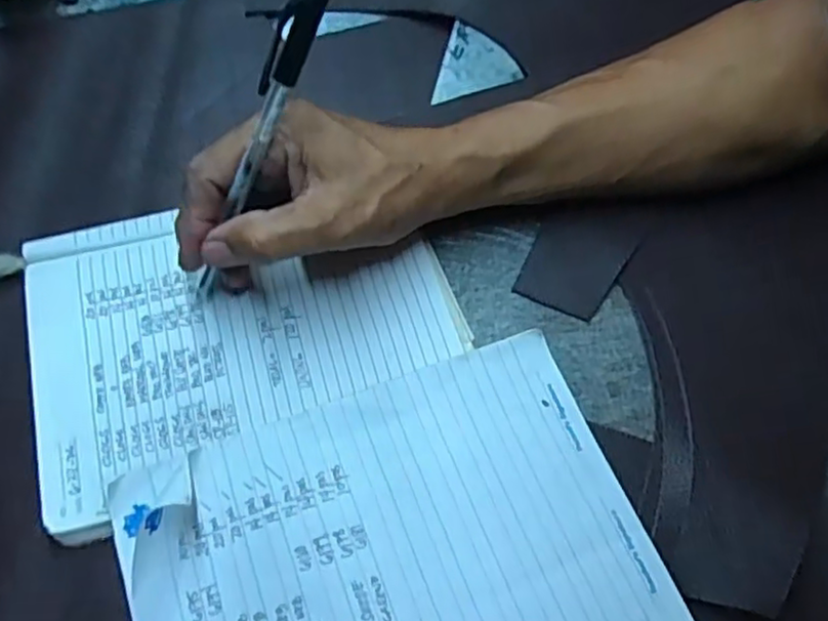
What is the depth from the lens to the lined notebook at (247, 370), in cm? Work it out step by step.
Opposite edges: (37, 476), (440, 265)
True size across the line of sight ~ 22.2 cm
Apparent size = sqrt((440 - 37)**2 + (476 - 265)**2) = 455 px
Focal length ~ 700 px
Distance from the camera = focal length * true size / apparent size = 700 * 22.2 / 455 = 34.2 cm
